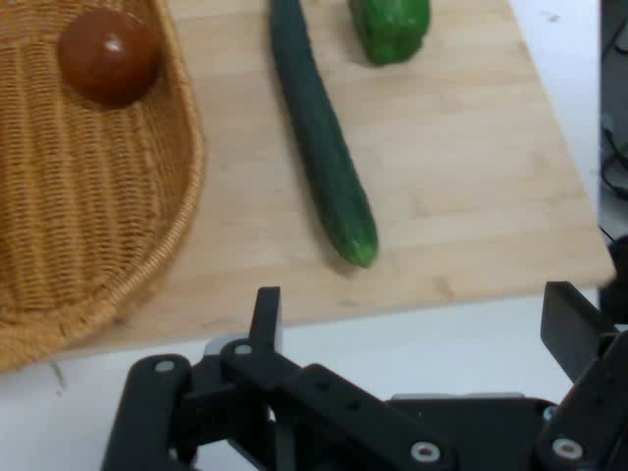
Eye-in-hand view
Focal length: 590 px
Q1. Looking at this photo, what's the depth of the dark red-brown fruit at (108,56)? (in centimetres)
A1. Around 46.4 centimetres.

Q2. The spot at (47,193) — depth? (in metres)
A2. I'd estimate 0.476 metres.

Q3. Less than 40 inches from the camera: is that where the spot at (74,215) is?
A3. yes

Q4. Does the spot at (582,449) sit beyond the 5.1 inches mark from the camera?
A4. no

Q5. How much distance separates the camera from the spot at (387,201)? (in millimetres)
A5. It's roughly 478 millimetres from the lens.

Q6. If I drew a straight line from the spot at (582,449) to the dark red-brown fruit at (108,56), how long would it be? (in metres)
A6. About 0.456 metres.

